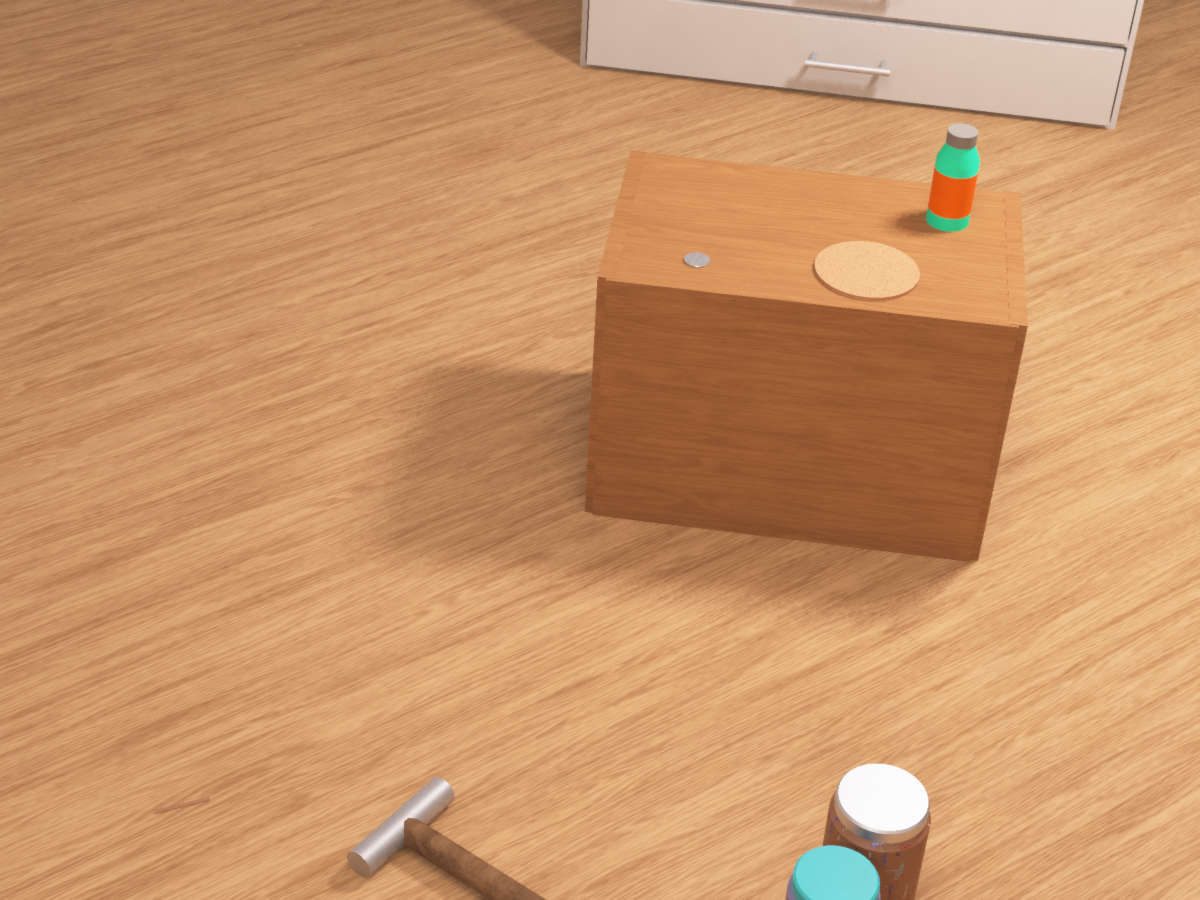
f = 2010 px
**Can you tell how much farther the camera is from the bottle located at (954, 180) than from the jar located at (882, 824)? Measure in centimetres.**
39 centimetres

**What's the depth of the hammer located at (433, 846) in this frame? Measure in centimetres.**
170 centimetres

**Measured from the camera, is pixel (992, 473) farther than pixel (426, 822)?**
Yes

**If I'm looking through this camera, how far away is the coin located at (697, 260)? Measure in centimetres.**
196 centimetres

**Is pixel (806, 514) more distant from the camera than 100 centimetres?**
Yes

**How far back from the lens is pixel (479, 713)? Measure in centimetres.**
186 centimetres

